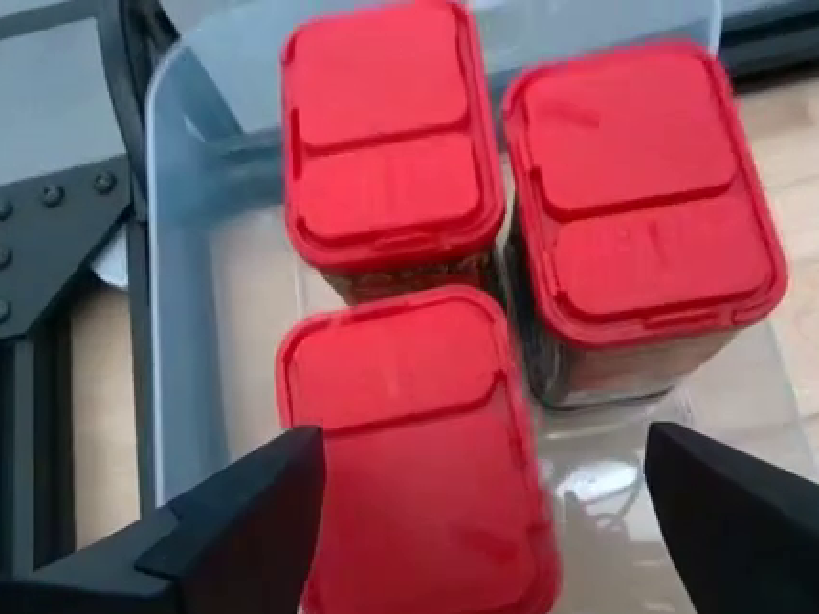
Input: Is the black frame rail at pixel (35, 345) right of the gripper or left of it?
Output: left
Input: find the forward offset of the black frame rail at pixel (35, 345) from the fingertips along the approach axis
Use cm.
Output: 10
